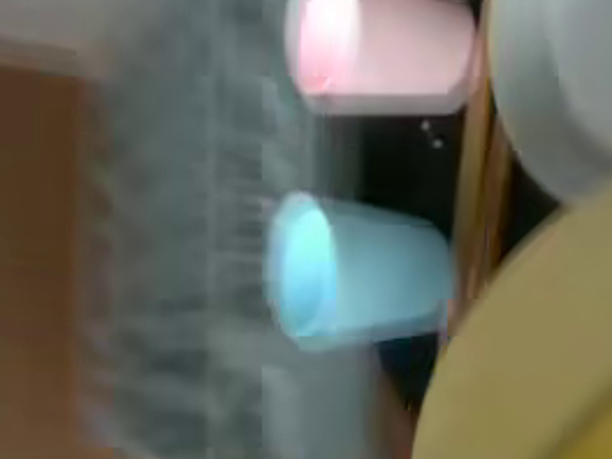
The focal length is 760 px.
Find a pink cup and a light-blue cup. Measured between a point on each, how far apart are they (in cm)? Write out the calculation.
Pink cup: at (381, 28), depth: about 36.9 cm
Light-blue cup: at (360, 272), depth: about 38.0 cm
Gap in the image plane: about 12.0 cm
Depth gap = 38.0 - 36.9 = 1.1 cm
Total distance = sqrt(gap in the image plane^2 + depth gap^2) = sqrt(12.0^2 + 1.1^2) = 12.1 cm
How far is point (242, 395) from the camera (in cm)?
48.1
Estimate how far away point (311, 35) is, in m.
0.411
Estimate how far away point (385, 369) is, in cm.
46.3
